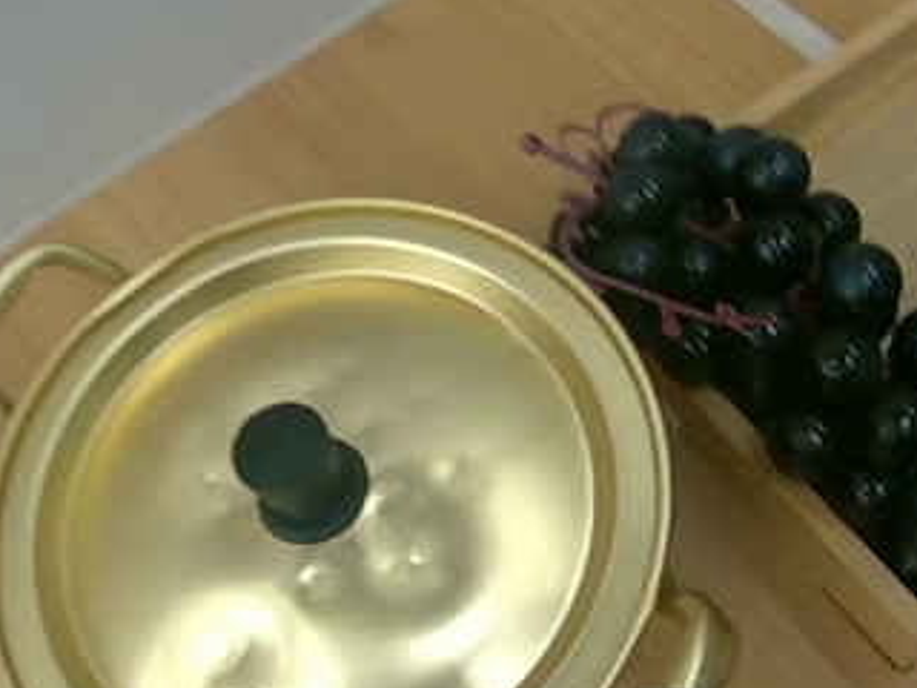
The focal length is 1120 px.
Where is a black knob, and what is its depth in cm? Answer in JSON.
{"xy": [310, 480], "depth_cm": 24.5}
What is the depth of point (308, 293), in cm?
30.1
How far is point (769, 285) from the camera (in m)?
0.29
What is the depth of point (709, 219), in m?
0.31
